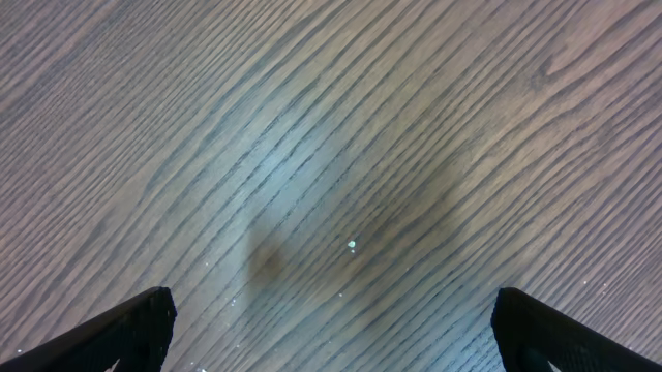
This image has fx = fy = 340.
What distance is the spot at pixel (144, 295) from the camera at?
8.5 centimetres
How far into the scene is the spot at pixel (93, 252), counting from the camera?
19.6 centimetres
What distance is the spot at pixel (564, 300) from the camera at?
19.1 centimetres
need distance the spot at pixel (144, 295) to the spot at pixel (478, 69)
19.9 centimetres
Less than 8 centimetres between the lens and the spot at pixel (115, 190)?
no
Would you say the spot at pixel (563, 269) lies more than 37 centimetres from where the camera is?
no
